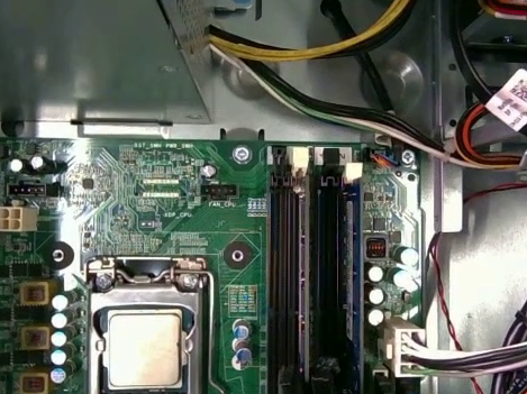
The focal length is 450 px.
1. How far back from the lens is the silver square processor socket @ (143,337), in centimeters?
approximately 18.2 cm
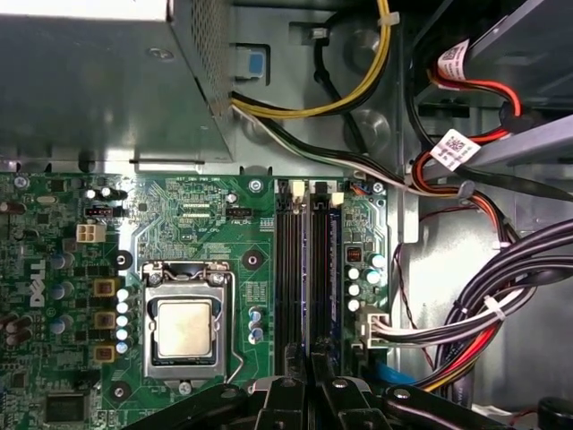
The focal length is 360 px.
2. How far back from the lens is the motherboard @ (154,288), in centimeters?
approximately 19.9 cm
